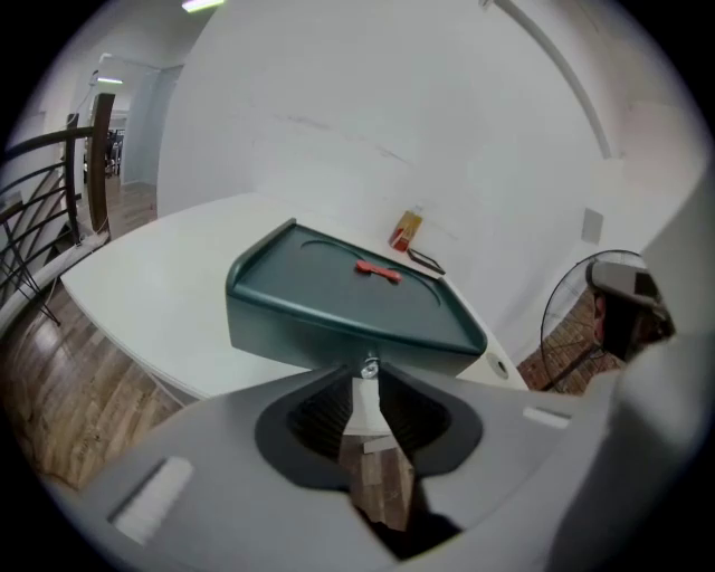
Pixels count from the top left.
- Work out how much farther point <387, 163> lies from the camera than point <310, 291> does. In cm, please. Number only.
= 36.5
- Camera-to-point <316, 249> range? In cm, please. Number only.
= 18.4
- Tell me the distance from the viewpoint to point <371, 200>. In cm, please. Number only.
= 56.0
- closer to camera: point <427, 275> or point <317, 182>?
= point <427, 275>
- distance from camera to point <371, 261>? In cm, please. Number only.
= 22.1
